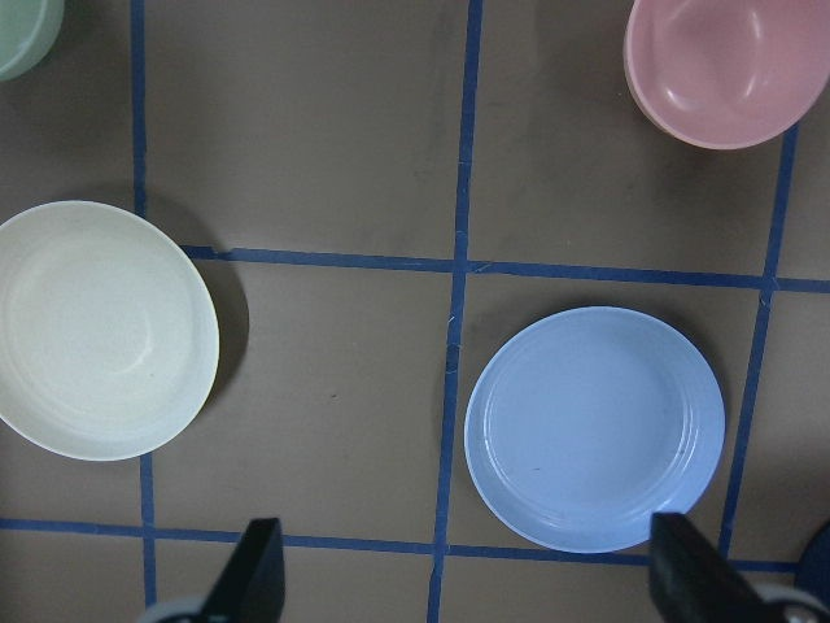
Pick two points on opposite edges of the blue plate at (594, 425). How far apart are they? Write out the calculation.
True span ≈ 20.2 cm
Edges: (487, 504), (699, 353)
Apparent span = √((699 - 487)² + (504 - 353)²) = 260 px
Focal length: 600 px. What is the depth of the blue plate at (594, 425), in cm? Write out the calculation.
Depth = focal length × true span / apparent span = 600 × 20.2 / 260 = 46.6 cm
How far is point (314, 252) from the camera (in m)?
0.466
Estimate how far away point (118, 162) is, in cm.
45.6
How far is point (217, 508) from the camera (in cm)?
50.6
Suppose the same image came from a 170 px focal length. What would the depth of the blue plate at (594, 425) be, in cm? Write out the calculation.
Depth = focal length × true span / apparent span = 170 × 20.2 / 260 = 13.2 cm
